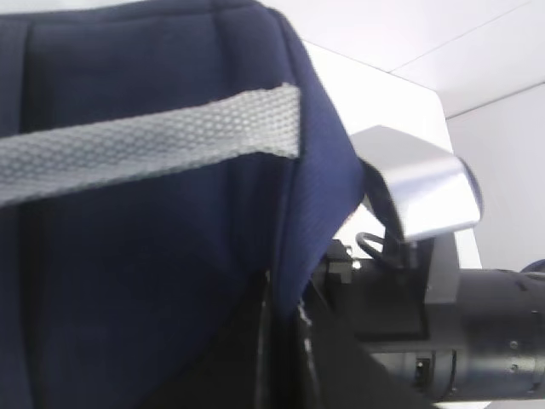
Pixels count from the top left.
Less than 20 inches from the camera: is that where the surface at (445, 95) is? no
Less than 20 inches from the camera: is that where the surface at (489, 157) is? no
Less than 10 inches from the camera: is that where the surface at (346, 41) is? no
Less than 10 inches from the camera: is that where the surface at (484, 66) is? no
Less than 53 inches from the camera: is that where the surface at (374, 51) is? yes
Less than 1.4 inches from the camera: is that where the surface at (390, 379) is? no
